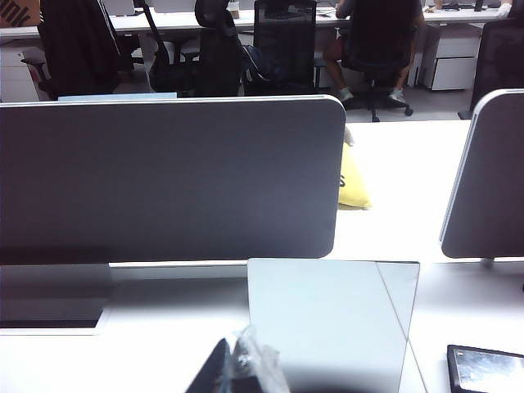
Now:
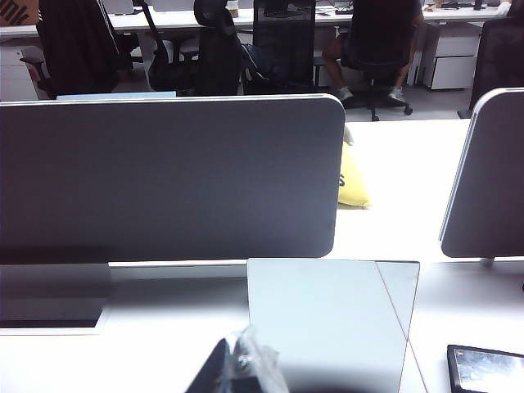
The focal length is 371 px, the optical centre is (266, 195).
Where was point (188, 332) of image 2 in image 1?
[189, 332]
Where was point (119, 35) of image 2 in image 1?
[121, 36]
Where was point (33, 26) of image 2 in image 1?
[35, 27]
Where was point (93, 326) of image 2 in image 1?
[94, 326]
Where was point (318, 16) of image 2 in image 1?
[318, 17]
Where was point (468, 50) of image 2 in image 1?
[469, 51]
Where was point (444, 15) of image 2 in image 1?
[444, 16]
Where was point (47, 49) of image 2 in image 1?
[48, 50]
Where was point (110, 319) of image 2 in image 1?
[111, 320]
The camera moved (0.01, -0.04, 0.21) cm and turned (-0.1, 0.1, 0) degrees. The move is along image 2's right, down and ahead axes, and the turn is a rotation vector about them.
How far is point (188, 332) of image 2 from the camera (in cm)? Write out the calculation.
Match in image 1: (189, 332)
Lens distortion: small
Without the rotation = (189, 332) rotated by (0.1, -0.1, 0) degrees = (188, 331)
Parallax in y = 331 - 332 = -1 px, too small to triangulate
Depth by eye ≈ 62.4 cm
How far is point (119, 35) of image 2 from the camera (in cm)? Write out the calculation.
Match in image 1: (121, 36)
Lens distortion: small
Without the rotation = (121, 36) rotated by (0.1, -0.1, 0) degrees = (120, 35)
Parallax in x = 120 - 119 = 1 px, too small to triangulate
Depth by eye ≈ 338.4 cm
